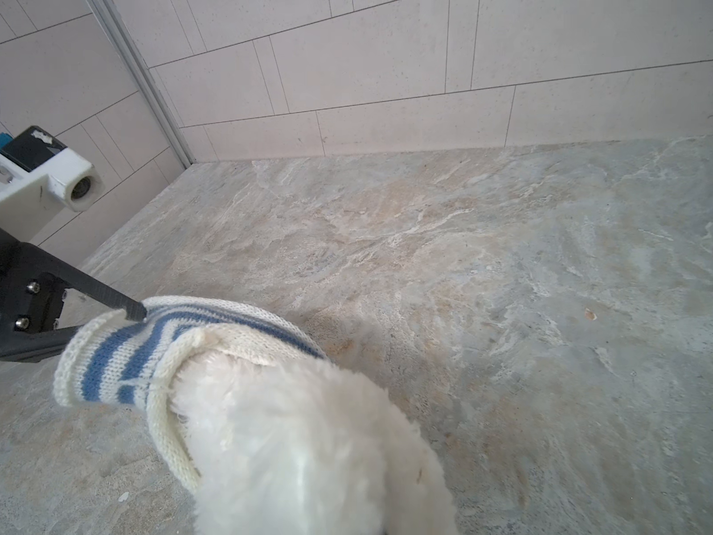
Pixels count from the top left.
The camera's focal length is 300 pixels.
- Which object, the spot at [135, 320] or the spot at [35, 52], has more distance to the camera?
- the spot at [35, 52]
- how far away is the spot at [135, 425] from the camera in this shot
- 27.7 centimeters
- Tell me the distance between the camera and the spot at [473, 117].
- 53.4 centimeters
- How far is the spot at [102, 495] from me, looking through this camera?
- 23.5 centimeters
- Give me the depth of the spot at [302, 193].
- 53.5 centimeters
- Estimate how far from the lens the spot at [189, 77] is.
- 63.3 centimeters
- What's the as-the-crow-flies distance from the spot at [135, 425] to the spot at [302, 193]?
- 39.7 centimeters
